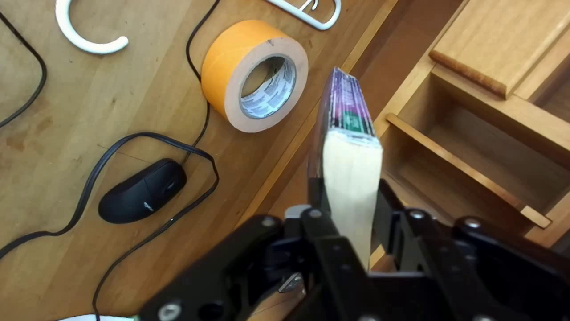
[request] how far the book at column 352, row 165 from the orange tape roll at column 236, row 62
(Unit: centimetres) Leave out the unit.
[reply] 20.3
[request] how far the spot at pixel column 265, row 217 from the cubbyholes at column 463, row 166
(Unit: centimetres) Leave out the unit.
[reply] 28.1
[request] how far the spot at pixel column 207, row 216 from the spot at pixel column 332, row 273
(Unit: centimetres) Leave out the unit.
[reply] 47.1
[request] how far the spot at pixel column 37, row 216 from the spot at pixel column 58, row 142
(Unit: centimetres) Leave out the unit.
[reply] 9.3
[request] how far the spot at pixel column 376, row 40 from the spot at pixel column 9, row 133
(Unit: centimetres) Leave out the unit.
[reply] 46.1
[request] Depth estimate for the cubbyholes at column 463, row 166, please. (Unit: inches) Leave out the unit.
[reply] 13.0
